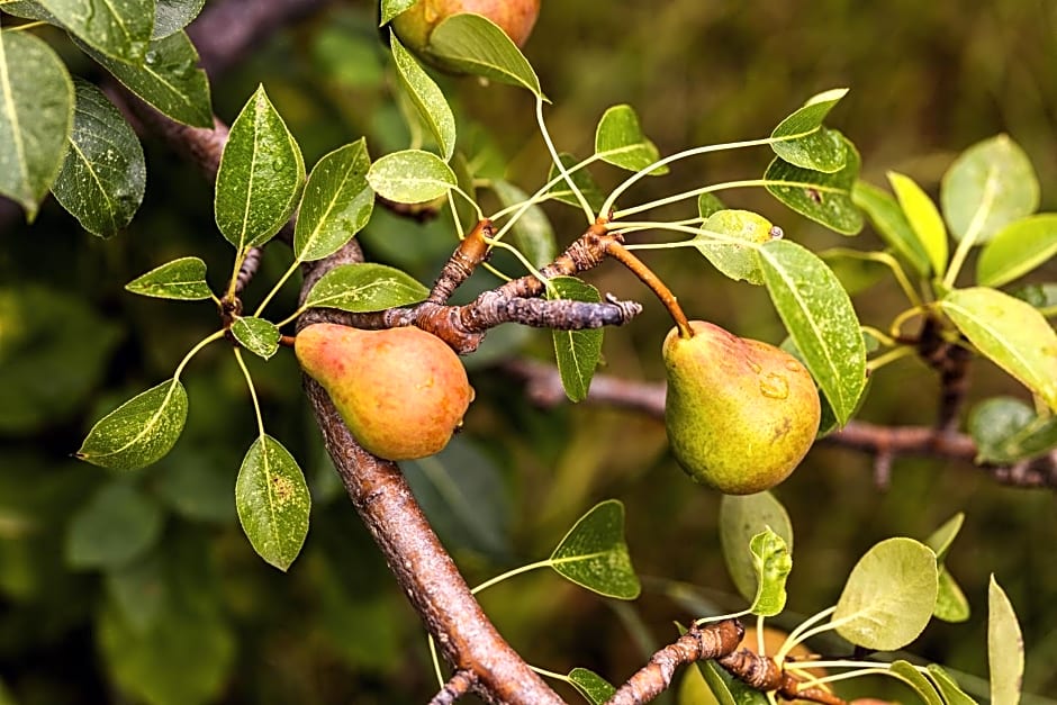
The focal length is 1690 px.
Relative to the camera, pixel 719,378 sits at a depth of 63.8 centimetres.
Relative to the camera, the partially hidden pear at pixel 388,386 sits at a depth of 60.1 centimetres.
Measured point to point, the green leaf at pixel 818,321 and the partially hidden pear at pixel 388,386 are 15.3 centimetres apart.
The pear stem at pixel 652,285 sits 62.1 centimetres from the camera.
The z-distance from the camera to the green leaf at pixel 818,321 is 58.9 centimetres.
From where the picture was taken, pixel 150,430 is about 63.2 centimetres away.
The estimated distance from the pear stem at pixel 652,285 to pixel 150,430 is 19.5 centimetres.
